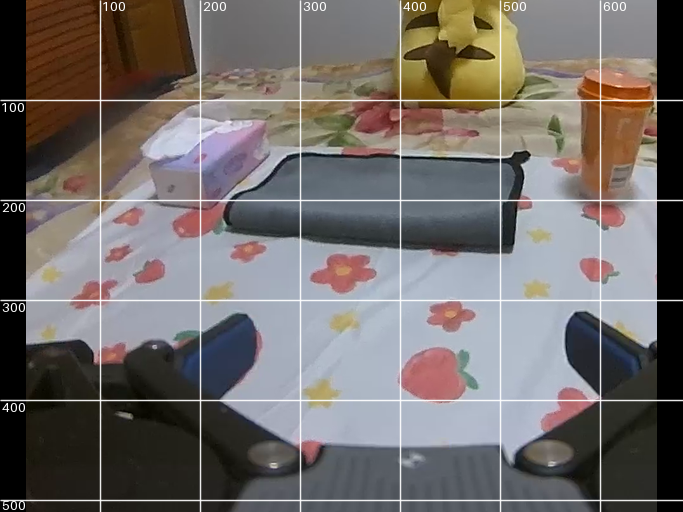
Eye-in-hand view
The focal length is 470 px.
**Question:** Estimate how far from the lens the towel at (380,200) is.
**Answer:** 0.483 metres

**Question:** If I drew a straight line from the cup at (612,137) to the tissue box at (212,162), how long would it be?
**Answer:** 0.443 metres

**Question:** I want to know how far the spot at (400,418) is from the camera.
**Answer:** 0.284 metres

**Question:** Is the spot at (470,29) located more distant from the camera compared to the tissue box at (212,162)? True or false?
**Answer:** true

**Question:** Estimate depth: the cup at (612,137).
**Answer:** 0.395 metres

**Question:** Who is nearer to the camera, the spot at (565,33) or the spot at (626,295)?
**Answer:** the spot at (626,295)

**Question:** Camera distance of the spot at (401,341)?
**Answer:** 0.340 metres

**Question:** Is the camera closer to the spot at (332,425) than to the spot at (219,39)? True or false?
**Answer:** true

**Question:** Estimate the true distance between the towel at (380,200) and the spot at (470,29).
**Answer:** 0.390 metres

